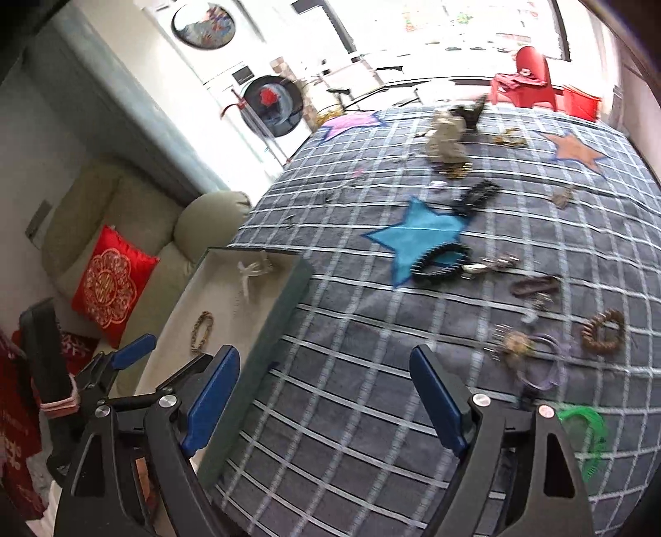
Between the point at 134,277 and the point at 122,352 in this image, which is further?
the point at 134,277

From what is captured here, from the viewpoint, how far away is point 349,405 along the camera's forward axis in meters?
0.199

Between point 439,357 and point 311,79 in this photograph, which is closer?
point 439,357

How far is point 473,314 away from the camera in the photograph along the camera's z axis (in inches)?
7.55

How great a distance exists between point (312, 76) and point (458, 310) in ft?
6.302

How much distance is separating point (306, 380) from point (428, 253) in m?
0.171

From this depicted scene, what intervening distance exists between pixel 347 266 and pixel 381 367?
0.392ft

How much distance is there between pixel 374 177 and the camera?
1.153 ft

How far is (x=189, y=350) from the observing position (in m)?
0.318

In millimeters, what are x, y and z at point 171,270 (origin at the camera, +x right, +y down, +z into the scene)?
(-462, -37, 675)

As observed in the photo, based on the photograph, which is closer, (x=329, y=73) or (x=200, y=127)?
(x=200, y=127)

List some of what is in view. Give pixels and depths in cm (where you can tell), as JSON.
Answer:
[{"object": "black comb", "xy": [442, 264], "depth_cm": 23.1}, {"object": "green comb", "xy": [596, 419]}, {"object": "heart-shaped bracelet", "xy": [603, 331]}, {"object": "red cushion", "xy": [112, 285], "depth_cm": 73.7}, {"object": "grey checked blanket", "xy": [351, 372], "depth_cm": 21.6}, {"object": "purple ring bracelet", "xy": [541, 364]}]

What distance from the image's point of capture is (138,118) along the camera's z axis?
60.1cm

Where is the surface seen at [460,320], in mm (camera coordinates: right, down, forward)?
(118, 33, 195)

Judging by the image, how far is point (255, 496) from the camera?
0.580ft

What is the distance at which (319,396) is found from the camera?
21.6cm

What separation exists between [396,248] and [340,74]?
1.650 m

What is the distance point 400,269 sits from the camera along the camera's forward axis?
0.250 meters
